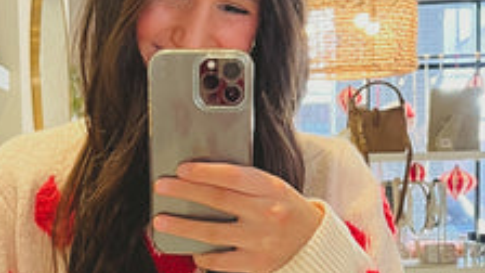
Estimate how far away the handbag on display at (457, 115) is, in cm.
371.1
